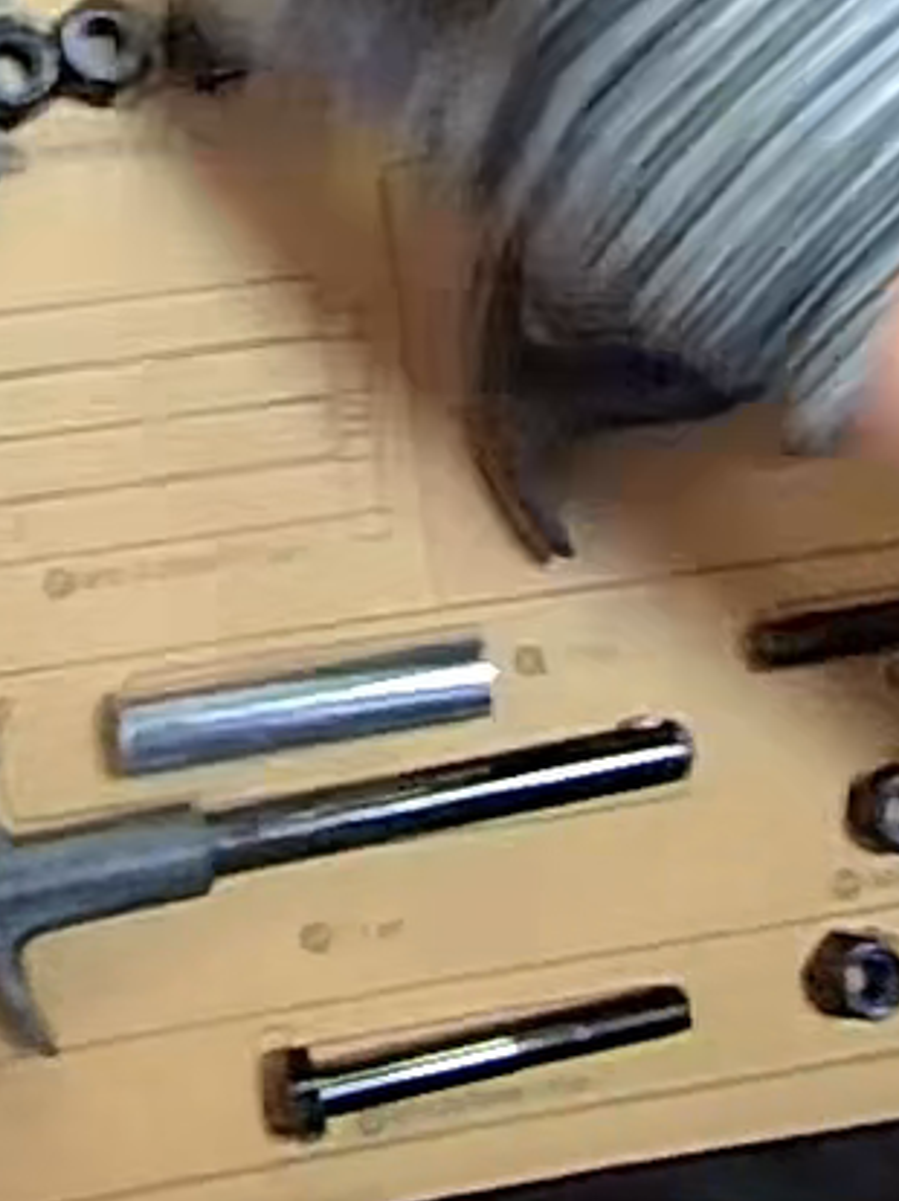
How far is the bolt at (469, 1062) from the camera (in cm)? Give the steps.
Endpoints: (261, 1103), (679, 987)
True size ≈ 7.7 cm
Size in pixels = √((679 - 261)² + (1103 - 987)²) = 434 px
Focal length ≈ 1940 px
Distance = focal length · true size / size in pixels = 1940 · 7.7 / 434 = 34.4 cm
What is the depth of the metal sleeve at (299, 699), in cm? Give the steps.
Endpoints: (102, 744), (498, 675)
True size ≈ 7.0 cm
Size in pixels = √((498 - 102)² + (744 - 675)²) = 402 px
Distance = focal length · true size / size in pixels = 1940 · 7.0 / 402 = 33.8 cm
